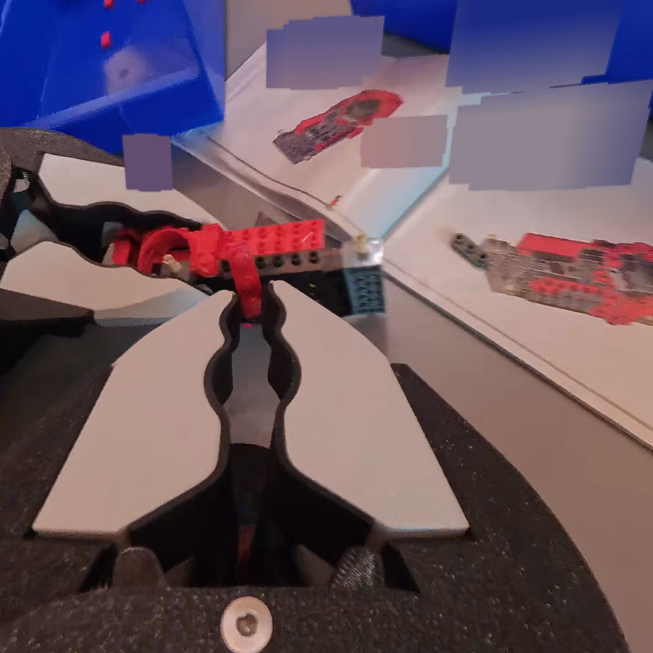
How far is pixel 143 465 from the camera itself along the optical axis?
69 mm

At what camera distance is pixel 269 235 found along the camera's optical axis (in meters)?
0.197

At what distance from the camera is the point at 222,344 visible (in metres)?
0.098

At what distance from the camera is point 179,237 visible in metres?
0.199

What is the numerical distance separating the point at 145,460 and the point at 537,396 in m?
0.194

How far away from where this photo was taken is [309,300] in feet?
0.388

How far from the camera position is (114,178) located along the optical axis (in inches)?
7.61

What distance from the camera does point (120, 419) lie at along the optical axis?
76mm

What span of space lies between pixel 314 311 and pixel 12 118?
37.9 centimetres

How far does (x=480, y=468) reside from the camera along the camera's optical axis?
0.078m

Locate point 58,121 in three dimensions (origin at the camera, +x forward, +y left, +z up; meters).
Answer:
(0.271, 0.185, 0.141)

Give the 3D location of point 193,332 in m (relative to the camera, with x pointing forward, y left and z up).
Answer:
(0.102, 0.033, -0.002)

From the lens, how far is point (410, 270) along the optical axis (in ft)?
0.814

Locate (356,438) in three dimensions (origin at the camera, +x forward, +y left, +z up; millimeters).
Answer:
(80, -5, -20)

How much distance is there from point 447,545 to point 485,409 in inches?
6.41

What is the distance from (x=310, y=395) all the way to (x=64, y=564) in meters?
0.050
